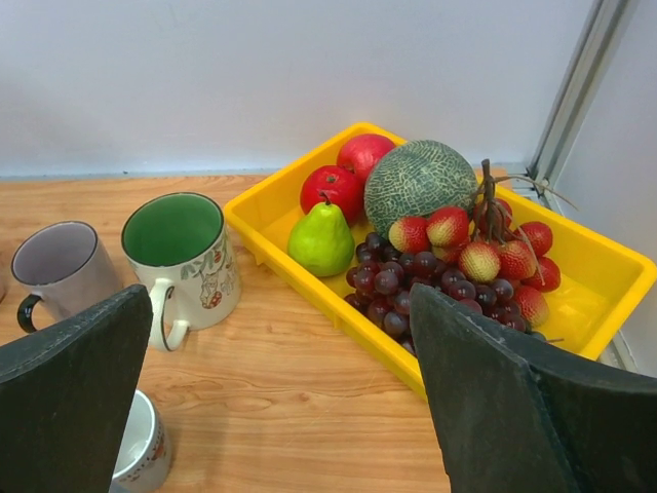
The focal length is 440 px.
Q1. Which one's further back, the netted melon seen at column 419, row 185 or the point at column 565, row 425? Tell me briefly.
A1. The netted melon seen at column 419, row 185 is further.

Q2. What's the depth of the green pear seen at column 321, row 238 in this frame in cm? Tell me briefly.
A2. Looks like 46.1 centimetres.

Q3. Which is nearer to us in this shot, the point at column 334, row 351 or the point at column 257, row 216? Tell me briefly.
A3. It's the point at column 334, row 351.

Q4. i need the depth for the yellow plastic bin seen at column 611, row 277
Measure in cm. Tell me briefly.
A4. Its depth is about 46.1 centimetres.

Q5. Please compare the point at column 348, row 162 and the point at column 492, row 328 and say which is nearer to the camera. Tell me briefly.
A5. Going with the point at column 492, row 328.

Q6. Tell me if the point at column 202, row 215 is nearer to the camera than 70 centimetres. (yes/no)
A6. yes

